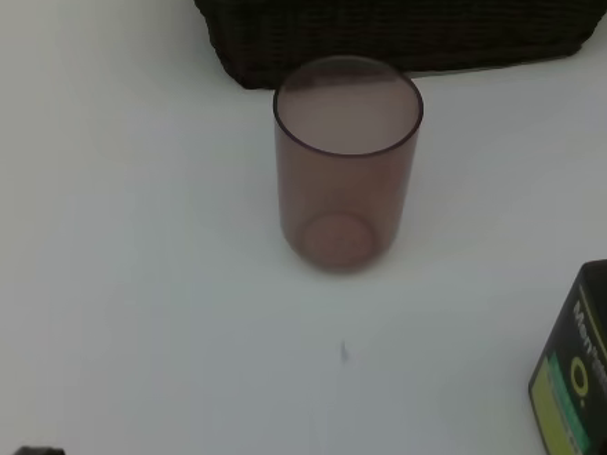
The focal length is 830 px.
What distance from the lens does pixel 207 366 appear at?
394 mm

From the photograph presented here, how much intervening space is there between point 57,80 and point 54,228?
0.400 ft

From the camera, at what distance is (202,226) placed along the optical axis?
45.1 cm

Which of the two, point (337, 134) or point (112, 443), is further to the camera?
point (337, 134)

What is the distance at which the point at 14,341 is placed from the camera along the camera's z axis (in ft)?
1.32

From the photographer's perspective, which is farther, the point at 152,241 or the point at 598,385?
the point at 152,241

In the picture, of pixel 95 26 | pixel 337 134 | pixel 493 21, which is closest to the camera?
pixel 337 134

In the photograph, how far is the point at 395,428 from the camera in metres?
0.37

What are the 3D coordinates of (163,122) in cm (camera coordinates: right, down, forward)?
(-8.3, -6.3, 50.4)

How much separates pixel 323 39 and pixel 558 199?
0.16 meters

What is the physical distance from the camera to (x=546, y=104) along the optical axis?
517 mm

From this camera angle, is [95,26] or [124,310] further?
[95,26]

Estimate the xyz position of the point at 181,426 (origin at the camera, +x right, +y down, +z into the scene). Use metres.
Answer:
(-0.055, 0.090, 0.373)

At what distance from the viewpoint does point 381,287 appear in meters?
0.42

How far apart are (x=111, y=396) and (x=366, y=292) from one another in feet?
0.44

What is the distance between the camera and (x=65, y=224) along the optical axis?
45.1 centimetres

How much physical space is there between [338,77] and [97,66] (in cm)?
20.6

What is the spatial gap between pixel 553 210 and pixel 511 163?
0.04 meters

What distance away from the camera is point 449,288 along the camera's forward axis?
42.5cm

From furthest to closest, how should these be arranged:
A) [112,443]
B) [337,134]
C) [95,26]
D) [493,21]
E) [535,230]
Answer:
[95,26] → [493,21] → [535,230] → [337,134] → [112,443]

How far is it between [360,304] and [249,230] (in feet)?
0.25

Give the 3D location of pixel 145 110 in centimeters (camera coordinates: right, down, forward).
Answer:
(-9.5, -7.0, 51.0)

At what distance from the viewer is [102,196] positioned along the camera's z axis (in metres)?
0.46
